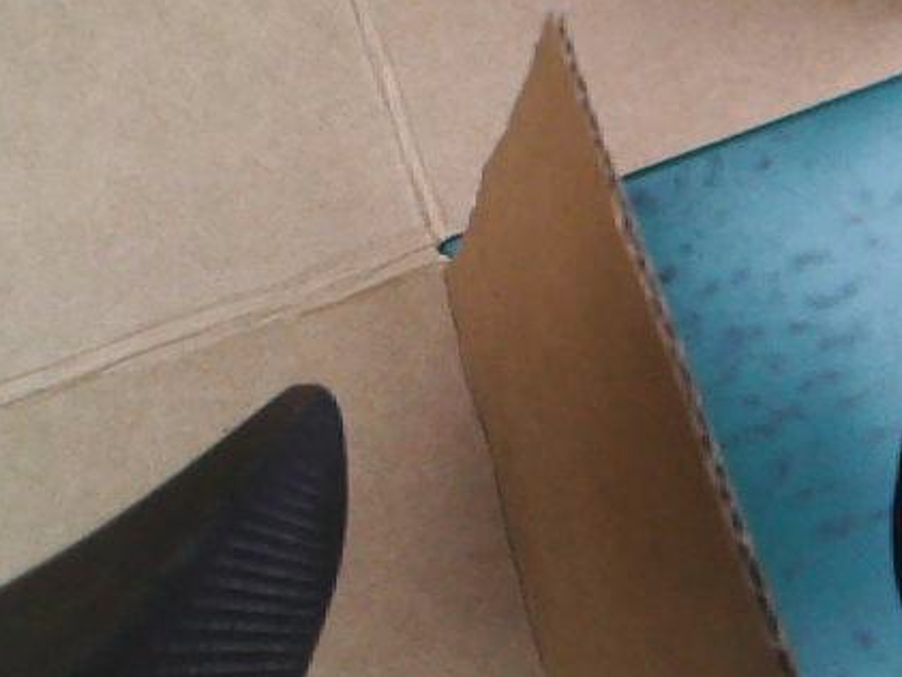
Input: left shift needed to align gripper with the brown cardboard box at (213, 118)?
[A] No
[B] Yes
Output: B
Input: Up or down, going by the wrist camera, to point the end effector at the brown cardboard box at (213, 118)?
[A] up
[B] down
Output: A
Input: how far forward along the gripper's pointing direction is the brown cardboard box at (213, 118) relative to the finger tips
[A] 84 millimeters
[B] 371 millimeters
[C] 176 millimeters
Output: A
